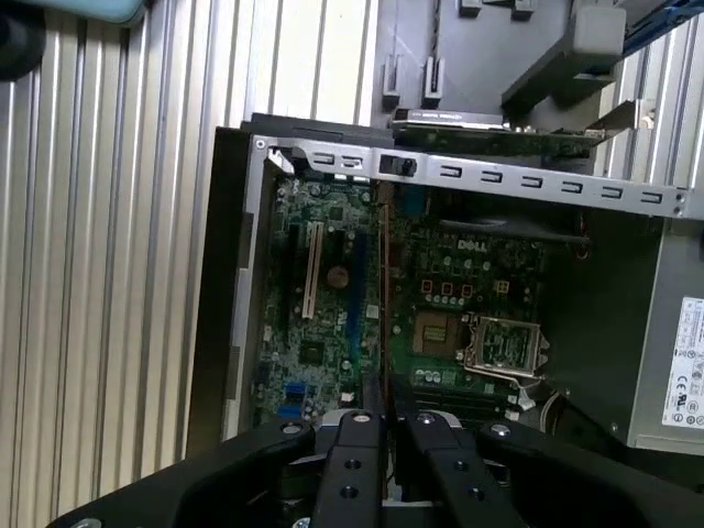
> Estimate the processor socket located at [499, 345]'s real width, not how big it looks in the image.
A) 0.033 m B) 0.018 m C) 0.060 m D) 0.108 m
C)
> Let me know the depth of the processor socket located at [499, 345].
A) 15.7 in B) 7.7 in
A)
